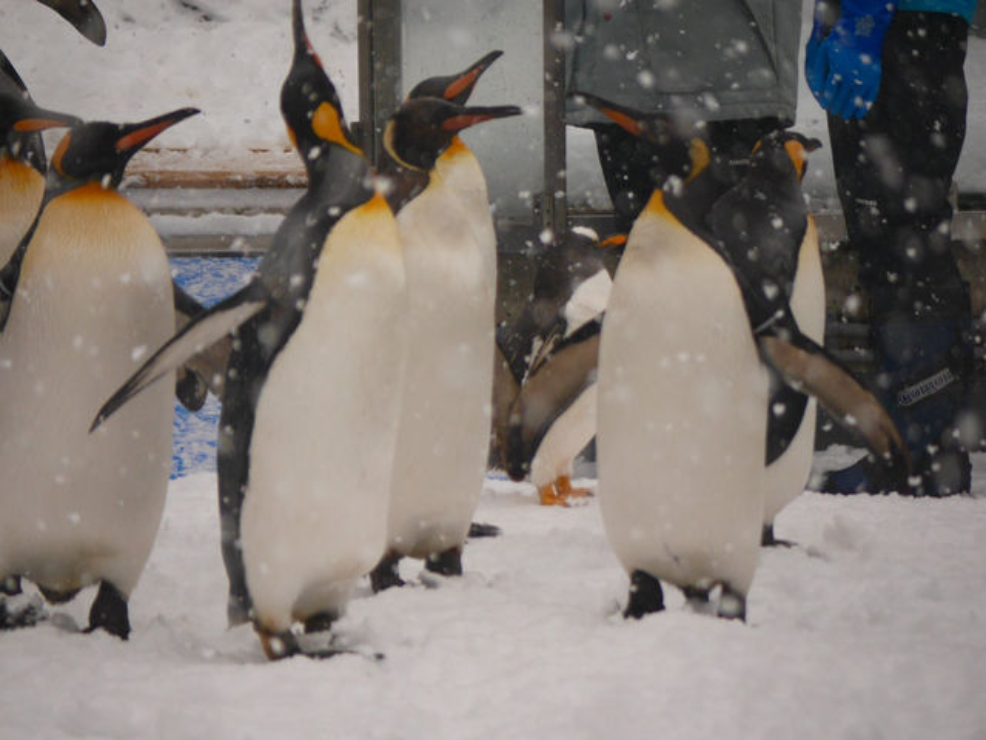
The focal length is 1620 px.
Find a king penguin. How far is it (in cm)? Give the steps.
Pixel: (703, 376)
Edge pixels: (689, 598), (707, 150)
Span in the image = √((707 - 689)² + (598 - 150)²) = 448 px
True span ≈ 58.5 cm
Depth = focal length × true span / span in the image = 1620 × 58.5 / 448 = 211.5 cm
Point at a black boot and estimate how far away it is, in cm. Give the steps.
Pixel: (920, 389)
Edge pixels: (911, 494), (928, 293)
Span in the image = √((928 - 911)² + (494 - 293)²) = 202 px
True span ≈ 40.9 cm
Depth = focal length × true span / span in the image = 1620 × 40.9 / 202 = 328.0 cm
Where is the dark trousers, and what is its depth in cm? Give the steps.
Pixel: (912, 222)
Edge pixels: (906, 13), (918, 466)
Span in the image = √((918 - 906)² + (466 - 13)²) = 453 px
True span ≈ 92.0 cm
Depth = focal length × true span / span in the image = 1620 × 92.0 / 453 = 329.0 cm
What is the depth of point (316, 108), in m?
2.038
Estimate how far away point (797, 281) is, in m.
2.574
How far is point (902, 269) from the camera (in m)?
3.323
